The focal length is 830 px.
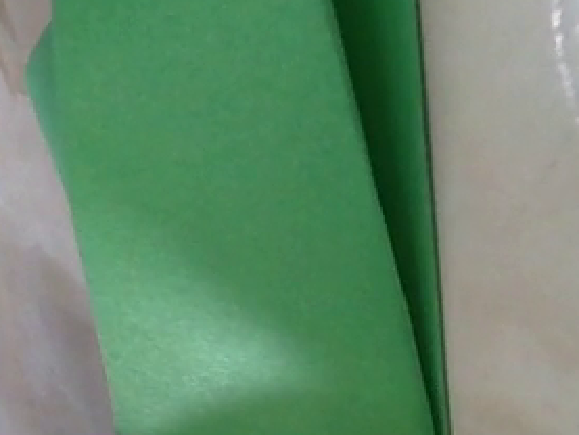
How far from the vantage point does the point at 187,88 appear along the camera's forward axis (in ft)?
0.260

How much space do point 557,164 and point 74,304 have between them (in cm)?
10.7

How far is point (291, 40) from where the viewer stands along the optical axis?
0.072 m

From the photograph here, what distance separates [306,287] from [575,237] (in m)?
0.025

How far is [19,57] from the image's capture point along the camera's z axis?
0.146 meters

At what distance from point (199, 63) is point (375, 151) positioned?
1.8cm

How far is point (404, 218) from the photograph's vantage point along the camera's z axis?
0.240ft

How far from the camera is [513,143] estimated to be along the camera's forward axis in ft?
0.213

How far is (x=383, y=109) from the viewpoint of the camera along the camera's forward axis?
73mm

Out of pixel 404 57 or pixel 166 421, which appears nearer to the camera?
pixel 404 57

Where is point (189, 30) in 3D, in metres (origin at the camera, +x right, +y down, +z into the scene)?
(-0.009, -0.017, 0.077)

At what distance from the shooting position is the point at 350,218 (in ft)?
0.236

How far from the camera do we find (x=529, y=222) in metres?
0.065

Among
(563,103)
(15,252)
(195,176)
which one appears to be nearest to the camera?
(563,103)

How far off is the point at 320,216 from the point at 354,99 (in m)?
0.011

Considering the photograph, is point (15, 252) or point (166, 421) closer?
point (166, 421)

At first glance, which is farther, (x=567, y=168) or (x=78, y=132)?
(x=78, y=132)

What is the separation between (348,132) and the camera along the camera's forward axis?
0.071 meters

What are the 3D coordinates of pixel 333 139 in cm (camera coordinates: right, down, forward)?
(0.4, -0.6, 7.1)

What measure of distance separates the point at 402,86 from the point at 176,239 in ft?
0.092

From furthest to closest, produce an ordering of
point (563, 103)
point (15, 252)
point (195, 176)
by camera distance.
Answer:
point (15, 252) > point (195, 176) > point (563, 103)

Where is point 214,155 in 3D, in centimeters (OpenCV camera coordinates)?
(-0.7, -0.6, 7.9)

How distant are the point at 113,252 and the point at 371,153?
0.103 feet
